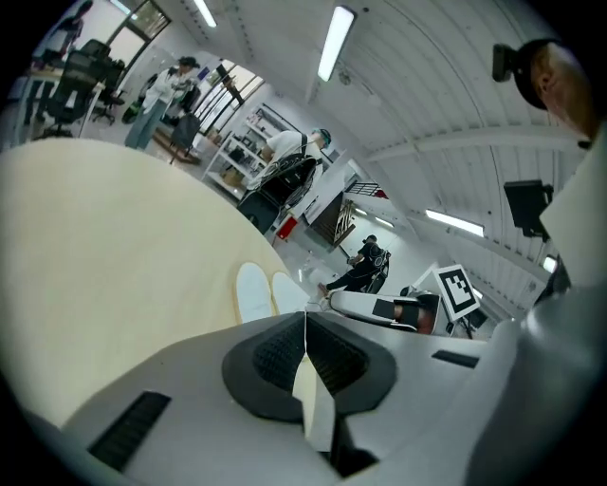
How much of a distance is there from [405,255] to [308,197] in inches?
150.93

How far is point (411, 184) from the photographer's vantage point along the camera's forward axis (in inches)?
108.72

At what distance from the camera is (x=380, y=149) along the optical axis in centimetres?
260.9

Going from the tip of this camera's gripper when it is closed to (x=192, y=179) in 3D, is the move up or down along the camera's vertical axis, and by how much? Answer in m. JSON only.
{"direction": "up", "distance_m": 0.338}

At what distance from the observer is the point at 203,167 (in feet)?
9.410

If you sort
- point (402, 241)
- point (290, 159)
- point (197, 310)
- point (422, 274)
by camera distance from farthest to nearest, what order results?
point (402, 241)
point (422, 274)
point (290, 159)
point (197, 310)

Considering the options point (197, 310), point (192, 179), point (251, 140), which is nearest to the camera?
point (197, 310)

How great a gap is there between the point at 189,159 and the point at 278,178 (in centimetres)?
307.1

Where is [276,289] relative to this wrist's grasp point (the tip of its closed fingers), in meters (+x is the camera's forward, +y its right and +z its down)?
(0.309, -0.097, 0.094)

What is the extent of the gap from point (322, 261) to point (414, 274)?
2894 mm

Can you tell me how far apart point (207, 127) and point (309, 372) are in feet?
28.442

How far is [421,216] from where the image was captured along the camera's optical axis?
3235 millimetres

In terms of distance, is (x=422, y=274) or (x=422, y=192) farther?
(x=422, y=274)

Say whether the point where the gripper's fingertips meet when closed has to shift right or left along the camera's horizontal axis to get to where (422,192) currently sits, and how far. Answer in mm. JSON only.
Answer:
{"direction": "right", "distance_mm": 2618}

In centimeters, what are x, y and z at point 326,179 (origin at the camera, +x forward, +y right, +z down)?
(306.3, 47.0, -138.6)

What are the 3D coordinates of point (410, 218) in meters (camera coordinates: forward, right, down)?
(3.629, 3.045, -0.661)

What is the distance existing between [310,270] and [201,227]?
2.721m

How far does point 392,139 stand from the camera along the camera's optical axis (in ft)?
6.831

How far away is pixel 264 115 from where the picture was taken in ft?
8.189

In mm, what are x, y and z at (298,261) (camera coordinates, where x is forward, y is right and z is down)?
(2874, -152, 407)

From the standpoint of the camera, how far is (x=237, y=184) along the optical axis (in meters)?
2.921

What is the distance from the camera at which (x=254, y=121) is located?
2.301 m

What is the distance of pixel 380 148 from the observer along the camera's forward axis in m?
2.582

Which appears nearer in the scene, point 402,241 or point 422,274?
point 422,274

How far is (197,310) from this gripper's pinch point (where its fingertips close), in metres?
0.232

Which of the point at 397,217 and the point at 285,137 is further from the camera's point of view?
the point at 397,217

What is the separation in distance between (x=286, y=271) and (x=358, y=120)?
3304 mm
